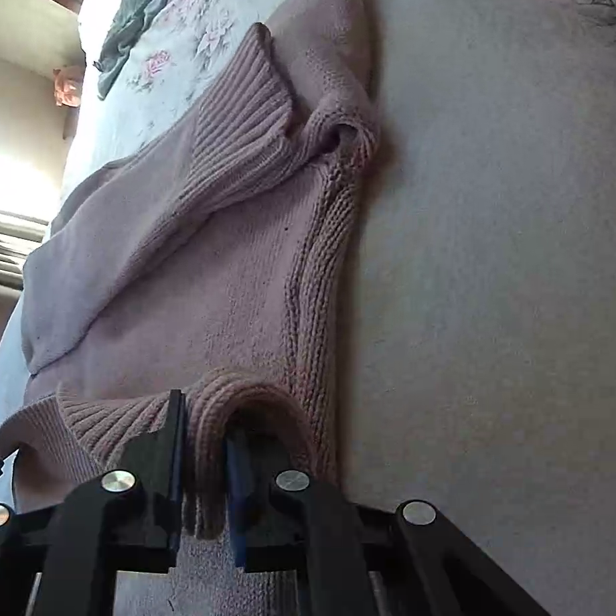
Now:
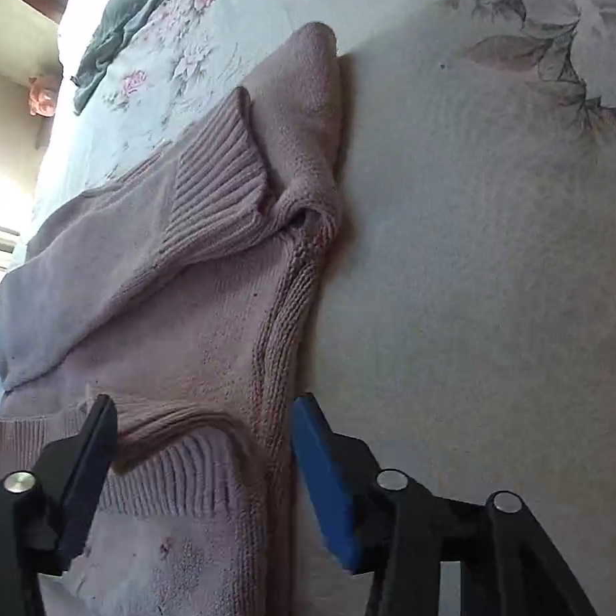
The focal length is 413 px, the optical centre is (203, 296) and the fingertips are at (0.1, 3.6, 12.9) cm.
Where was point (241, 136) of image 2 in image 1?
[262, 67]
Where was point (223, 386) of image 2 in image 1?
[251, 336]
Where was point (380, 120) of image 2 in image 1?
[411, 45]
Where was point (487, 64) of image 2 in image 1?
out of view
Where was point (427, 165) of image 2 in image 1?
[467, 78]
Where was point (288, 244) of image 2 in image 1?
[322, 170]
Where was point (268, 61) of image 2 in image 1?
[288, 1]
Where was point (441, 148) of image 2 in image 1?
[481, 62]
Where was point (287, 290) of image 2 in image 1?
[323, 217]
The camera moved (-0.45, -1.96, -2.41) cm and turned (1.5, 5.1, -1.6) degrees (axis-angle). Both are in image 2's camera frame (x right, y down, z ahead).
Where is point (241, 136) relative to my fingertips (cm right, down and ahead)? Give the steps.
Same point in image 1: (262, 67)
Lens distortion: too large to triangulate
Depth ≈ 19.7 cm
Right of the camera ≈ 1.9 cm
Down from the camera ≈ -8.1 cm
Offset = (right, down, depth) - fingertips = (1.9, -8.1, 19.7) - (0.1, 3.6, 12.9) = (1.8, -11.7, 6.8) cm
Between the fingers? no
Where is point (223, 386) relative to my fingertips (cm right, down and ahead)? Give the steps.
Same point in image 1: (251, 336)
Lens distortion: small
Without the rotation = (251, 336) rotated by (-1.5, -5.1, 1.6) degrees = (213, 347)
Shift in y = 347 - 386 = -39 px
Pixels from centre = 347 - 296 = 51 px
Depth = (focal length * move down - pixels from centre * move ahead) / shift = (413 * (-1.96) - 51 * (-2.41)) / (-39) = (-809.48 - (-122.91)) / (-39) = -686.57 / (-39) = 17.6 cm
Right of the camera = (x - centre x) * depth / focal length = (223 - 203) * 17.6 / 413 = 0.9 cm
Down from the camera = (y - centre y) * depth / focal length = (386 - 296) * 17.6 / 413 = 3.8 cm
Offset = (right, down, depth) - fingertips = (0.9, 3.8, 17.6) - (0.1, 3.6, 12.9) = (0.8, 0.2, 4.7) cm
Between the fingers? no
